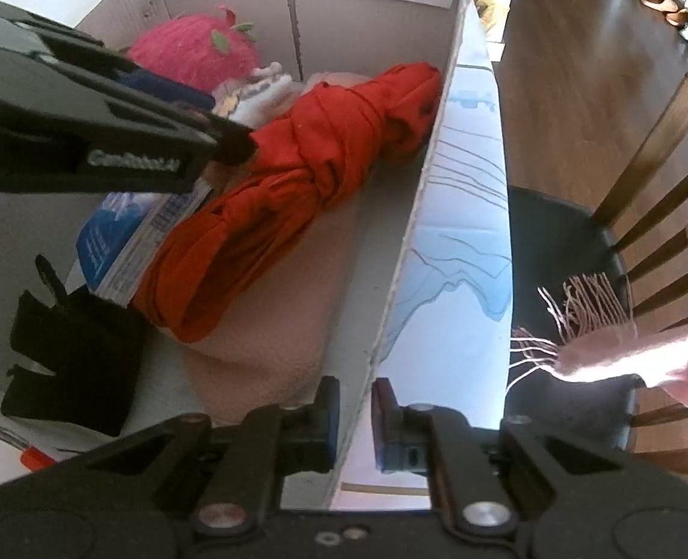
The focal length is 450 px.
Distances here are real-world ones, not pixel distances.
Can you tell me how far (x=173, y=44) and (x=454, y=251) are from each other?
0.651 feet

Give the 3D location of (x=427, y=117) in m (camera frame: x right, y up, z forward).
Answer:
(0.041, 0.080, 0.207)

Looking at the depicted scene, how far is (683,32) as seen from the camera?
56.89 inches

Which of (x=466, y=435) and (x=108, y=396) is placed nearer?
(x=466, y=435)

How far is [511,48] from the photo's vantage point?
133.9 cm

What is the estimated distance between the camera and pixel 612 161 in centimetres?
113.6

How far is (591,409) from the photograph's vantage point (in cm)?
47.4

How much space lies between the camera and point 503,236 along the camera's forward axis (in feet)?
0.808

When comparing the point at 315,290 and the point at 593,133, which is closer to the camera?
the point at 315,290

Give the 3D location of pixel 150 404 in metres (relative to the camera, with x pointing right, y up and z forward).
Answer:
(-0.102, -0.065, 0.213)

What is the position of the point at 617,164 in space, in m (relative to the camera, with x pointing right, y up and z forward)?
(0.819, 0.346, 1.133)

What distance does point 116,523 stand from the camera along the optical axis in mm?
51

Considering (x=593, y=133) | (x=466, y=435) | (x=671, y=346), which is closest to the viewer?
(x=466, y=435)

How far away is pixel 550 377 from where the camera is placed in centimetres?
48.7

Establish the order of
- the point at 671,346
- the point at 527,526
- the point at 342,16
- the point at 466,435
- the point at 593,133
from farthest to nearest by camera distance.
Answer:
the point at 593,133 → the point at 671,346 → the point at 342,16 → the point at 466,435 → the point at 527,526

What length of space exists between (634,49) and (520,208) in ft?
4.985

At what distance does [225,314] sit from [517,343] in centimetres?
40.2

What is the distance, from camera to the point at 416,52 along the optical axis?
0.787 feet

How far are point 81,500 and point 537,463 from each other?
74 mm

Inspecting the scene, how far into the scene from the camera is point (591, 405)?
475mm

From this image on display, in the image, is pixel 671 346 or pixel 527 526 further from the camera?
pixel 671 346

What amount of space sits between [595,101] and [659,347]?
1.211m

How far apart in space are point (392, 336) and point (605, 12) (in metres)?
2.100
